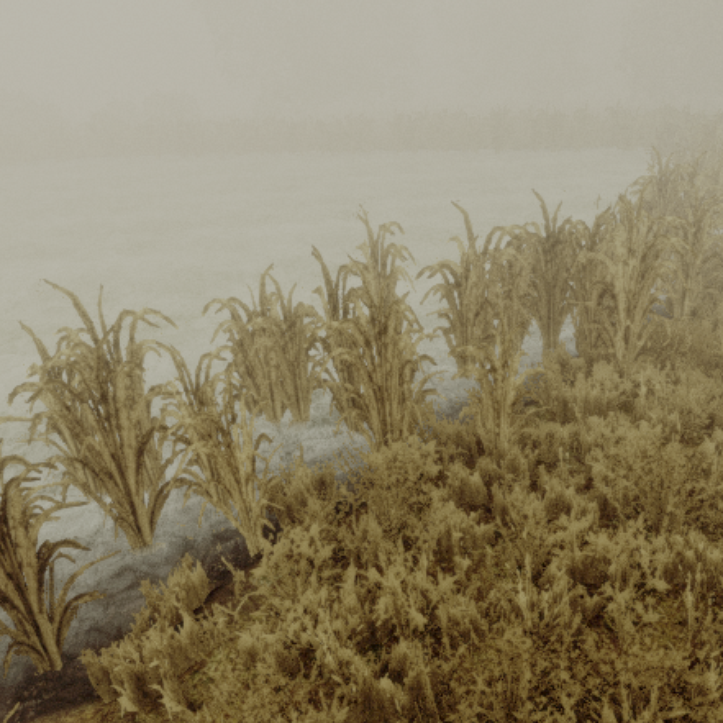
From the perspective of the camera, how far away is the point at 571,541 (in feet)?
12.0

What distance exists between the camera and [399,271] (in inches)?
230

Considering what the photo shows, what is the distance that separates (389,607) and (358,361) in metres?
1.77

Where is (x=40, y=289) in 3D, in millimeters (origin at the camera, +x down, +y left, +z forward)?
(-1572, 6540, 11438)

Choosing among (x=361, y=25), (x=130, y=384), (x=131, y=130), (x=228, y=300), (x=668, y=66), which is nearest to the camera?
(x=130, y=384)

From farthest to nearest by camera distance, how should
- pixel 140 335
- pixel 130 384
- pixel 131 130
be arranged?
pixel 131 130, pixel 140 335, pixel 130 384

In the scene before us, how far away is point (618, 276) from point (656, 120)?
838 inches

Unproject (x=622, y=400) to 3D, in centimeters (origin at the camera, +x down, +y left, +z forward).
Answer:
(38, -263, 511)

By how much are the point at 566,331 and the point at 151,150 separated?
26492 millimetres

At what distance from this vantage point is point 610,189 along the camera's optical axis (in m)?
15.9

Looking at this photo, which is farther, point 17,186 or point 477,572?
point 17,186

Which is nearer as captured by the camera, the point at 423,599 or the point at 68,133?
the point at 423,599

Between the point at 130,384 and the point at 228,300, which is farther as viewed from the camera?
the point at 228,300

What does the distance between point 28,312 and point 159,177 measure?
1461 centimetres

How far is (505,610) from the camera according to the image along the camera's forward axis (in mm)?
3490

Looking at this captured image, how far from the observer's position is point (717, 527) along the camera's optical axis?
3.85m

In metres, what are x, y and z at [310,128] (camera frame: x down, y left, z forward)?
(-11.87, 2.52, 25.76)

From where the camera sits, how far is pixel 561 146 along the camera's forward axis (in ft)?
77.5

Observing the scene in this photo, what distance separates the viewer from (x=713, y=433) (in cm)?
445

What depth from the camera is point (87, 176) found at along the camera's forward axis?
24.2 meters

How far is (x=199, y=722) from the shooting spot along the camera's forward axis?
3243 millimetres
